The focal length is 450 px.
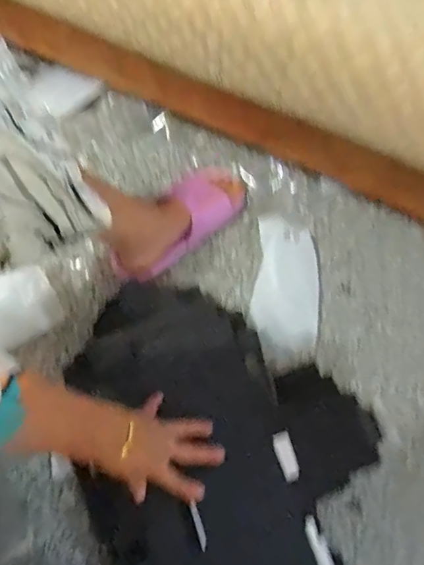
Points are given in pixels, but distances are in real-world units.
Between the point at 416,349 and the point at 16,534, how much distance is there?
0.59 meters

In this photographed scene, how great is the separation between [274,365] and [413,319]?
0.22m

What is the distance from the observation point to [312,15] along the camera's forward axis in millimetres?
367

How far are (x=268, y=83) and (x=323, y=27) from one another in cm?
8.0

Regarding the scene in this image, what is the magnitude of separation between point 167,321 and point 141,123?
0.36m

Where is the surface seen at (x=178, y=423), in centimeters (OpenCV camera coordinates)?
(-3.9, 16.4, 52.5)

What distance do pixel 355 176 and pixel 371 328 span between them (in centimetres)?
22.1

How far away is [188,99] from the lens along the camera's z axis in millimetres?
728

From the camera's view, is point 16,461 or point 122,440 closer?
point 122,440

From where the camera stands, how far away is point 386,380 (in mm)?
641

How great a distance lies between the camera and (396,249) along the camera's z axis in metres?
0.69

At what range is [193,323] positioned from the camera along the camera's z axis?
0.61 meters

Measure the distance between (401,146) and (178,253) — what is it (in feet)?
1.12

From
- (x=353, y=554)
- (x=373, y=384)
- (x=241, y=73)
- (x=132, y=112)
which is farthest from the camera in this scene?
(x=132, y=112)

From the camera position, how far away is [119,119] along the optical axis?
75.4 centimetres

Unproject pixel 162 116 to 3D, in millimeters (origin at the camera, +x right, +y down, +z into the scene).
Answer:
(-81, -275, 746)

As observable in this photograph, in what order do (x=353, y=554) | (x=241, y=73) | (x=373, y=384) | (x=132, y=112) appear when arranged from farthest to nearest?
1. (x=132, y=112)
2. (x=373, y=384)
3. (x=353, y=554)
4. (x=241, y=73)

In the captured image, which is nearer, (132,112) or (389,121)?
(389,121)

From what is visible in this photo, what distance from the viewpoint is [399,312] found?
2.168 ft

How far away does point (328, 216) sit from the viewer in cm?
71.4

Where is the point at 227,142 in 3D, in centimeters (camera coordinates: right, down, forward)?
(2.6, -23.1, 74.5)

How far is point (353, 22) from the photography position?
35.9 centimetres

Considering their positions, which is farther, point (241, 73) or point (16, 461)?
point (16, 461)
